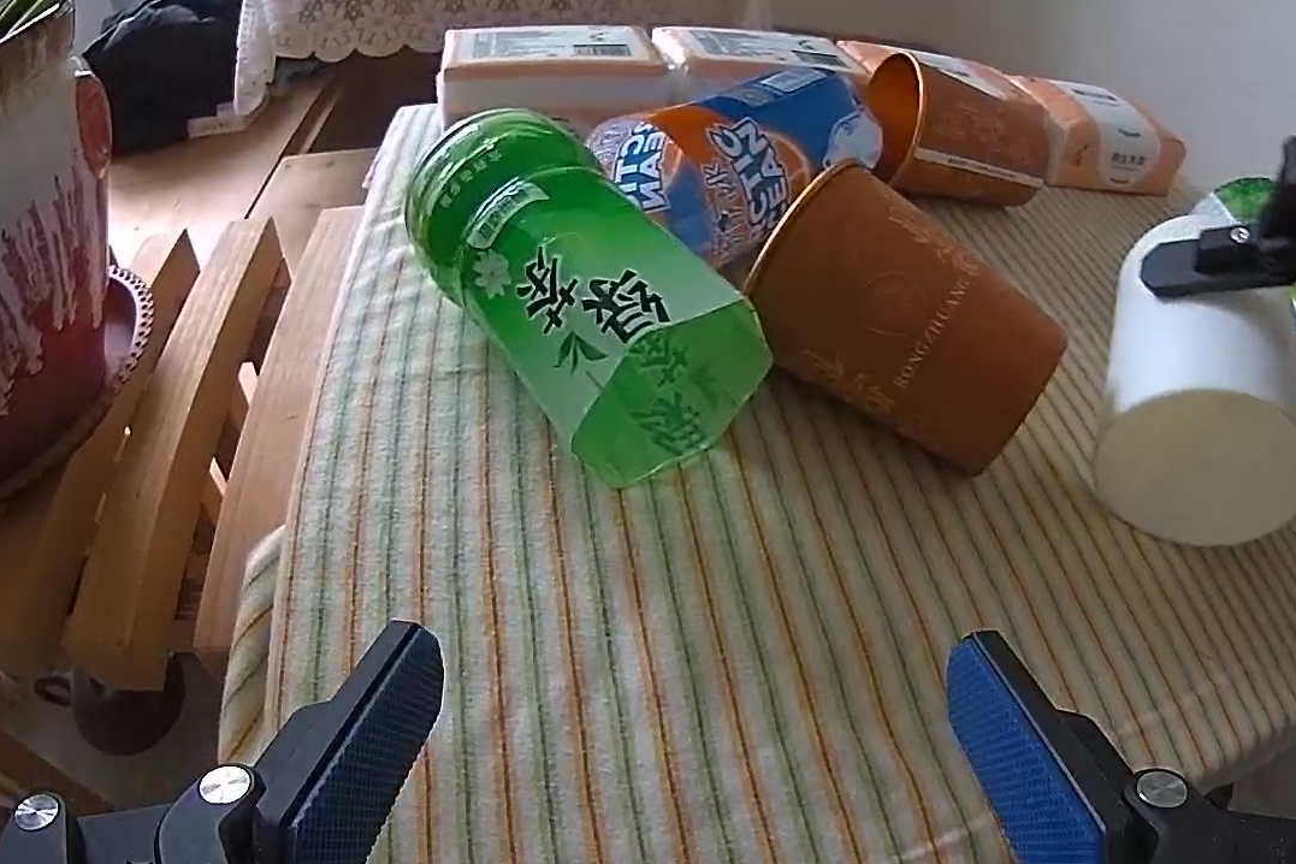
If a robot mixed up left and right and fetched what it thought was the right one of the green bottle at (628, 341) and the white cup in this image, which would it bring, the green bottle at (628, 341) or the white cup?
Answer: the green bottle
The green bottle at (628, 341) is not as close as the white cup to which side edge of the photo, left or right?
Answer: right
